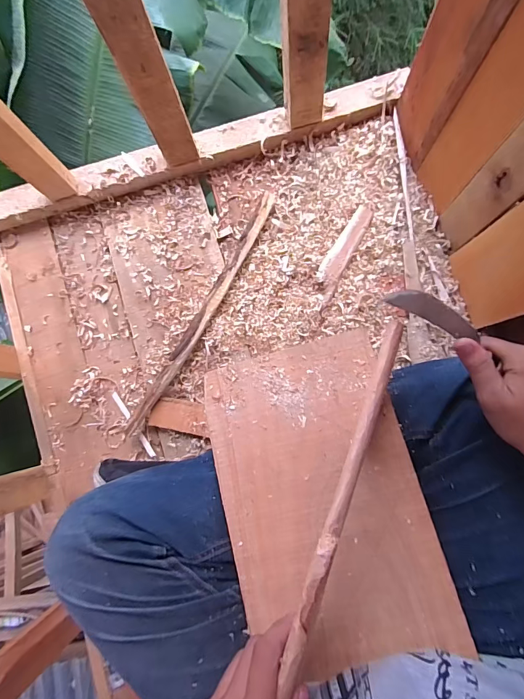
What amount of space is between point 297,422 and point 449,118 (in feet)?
1.394

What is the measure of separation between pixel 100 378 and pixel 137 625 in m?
0.359

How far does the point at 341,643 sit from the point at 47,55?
56.78 inches

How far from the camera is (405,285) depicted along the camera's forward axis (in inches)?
22.12

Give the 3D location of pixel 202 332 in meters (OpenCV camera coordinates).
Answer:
(-0.094, -0.027, 0.588)

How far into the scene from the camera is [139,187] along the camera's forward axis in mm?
607

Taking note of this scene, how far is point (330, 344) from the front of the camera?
42.0cm

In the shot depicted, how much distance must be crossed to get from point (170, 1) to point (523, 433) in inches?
50.37

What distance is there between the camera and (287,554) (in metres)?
0.379

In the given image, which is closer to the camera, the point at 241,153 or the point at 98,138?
the point at 241,153

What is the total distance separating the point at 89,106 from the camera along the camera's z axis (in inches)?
44.71

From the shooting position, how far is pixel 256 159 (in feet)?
2.034

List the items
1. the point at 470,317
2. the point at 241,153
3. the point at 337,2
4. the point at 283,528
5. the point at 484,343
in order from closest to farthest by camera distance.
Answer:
the point at 484,343 → the point at 283,528 → the point at 470,317 → the point at 241,153 → the point at 337,2

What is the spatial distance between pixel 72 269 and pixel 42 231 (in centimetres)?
8.3

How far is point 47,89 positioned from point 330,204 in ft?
3.276

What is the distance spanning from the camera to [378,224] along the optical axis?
587 millimetres

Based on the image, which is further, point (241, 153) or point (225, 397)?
point (241, 153)

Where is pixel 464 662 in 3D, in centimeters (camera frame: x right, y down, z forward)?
(18.0, 27.8, 33.2)

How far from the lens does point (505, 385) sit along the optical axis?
0.980 ft

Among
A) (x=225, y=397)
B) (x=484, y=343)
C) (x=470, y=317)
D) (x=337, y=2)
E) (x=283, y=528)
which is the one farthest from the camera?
(x=337, y=2)

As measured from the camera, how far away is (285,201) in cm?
61.2

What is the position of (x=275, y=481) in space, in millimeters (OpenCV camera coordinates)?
(14, 139, 395)

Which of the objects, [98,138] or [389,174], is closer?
[389,174]
